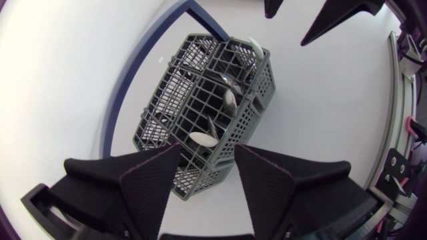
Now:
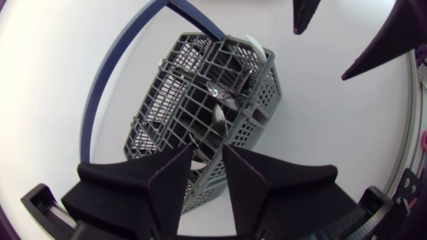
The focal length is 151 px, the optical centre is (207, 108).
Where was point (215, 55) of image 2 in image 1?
[221, 52]
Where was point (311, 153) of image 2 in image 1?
[303, 138]
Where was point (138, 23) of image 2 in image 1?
[167, 23]
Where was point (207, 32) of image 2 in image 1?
[214, 33]
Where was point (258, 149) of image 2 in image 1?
[256, 135]
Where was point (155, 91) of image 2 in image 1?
[165, 84]
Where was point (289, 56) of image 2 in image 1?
[282, 55]
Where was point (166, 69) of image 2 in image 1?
[175, 65]
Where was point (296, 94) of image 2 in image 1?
[288, 87]
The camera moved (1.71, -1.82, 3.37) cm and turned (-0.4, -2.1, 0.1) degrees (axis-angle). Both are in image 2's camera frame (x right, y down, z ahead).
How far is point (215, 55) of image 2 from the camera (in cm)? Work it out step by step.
In image 1: (221, 52)
Lens distortion: small
Corrected for the turn = (221, 52) rotated by (0.4, 2.1, -0.1) degrees = (227, 51)
Disparity in x = 227 - 215 = 12 px
Pixels from centre = 227 - 207 = 20 px
Depth = (focal length * move right - pixels from centre * move ahead) / disparity = (151 * 1.71 - 20 * 3.37) / 12 = (258.21 - 67.4) / 12 = 190.81 / 12 = 15.9 cm
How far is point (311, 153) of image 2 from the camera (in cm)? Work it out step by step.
In image 1: (303, 138)
Lens distortion: too large to triangulate
Estimated depth: about 17.9 cm
